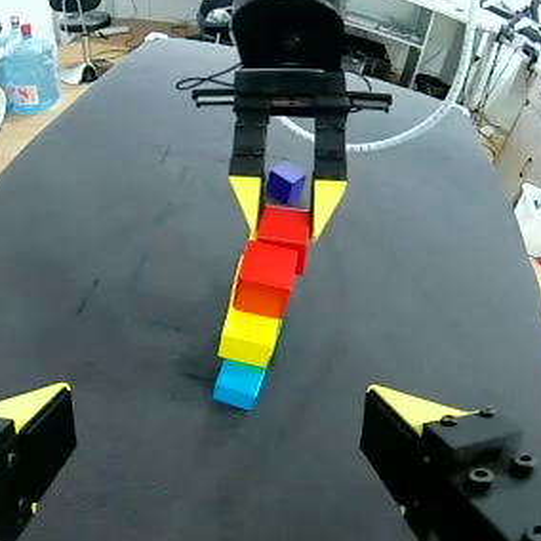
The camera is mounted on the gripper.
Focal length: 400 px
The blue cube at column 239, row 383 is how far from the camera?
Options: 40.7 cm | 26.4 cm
26.4 cm
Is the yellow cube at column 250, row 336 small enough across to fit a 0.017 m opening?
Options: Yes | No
No
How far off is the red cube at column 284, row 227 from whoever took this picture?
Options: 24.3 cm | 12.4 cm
24.3 cm
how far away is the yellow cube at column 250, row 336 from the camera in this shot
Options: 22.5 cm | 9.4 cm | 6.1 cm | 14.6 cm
22.5 cm
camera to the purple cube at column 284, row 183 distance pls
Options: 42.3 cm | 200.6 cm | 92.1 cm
42.3 cm
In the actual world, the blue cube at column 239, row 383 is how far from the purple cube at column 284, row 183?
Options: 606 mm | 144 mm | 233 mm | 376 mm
233 mm
